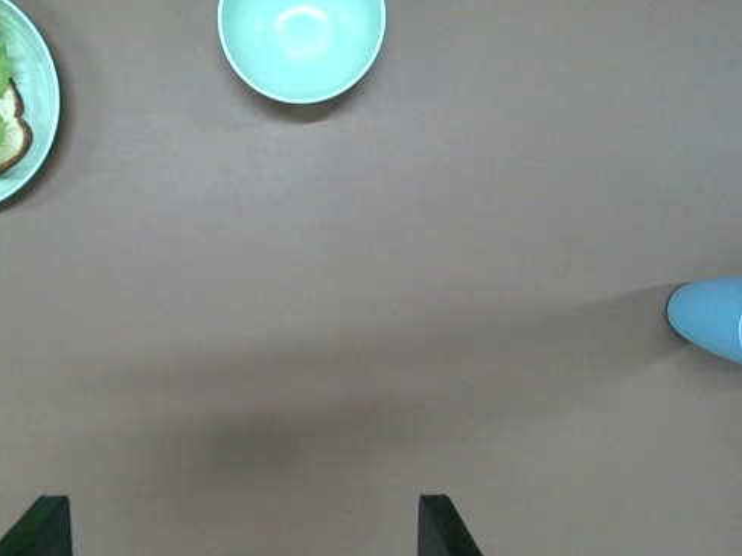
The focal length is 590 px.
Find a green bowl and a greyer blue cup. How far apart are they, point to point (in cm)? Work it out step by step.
Green bowl: at (300, 5), depth: about 50.4 cm
Greyer blue cup: at (716, 313), depth: about 47.1 cm
Gap across the image: about 42.5 cm
Depth gap = 50.4 - 47.1 = 3.3 cm
Total distance = sqrt(gap across the image^2 + depth gap^2) = sqrt(42.5^2 + 3.3^2) = 42.6 cm
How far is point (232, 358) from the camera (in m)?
0.553
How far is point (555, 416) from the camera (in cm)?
56.3
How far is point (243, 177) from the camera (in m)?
0.533
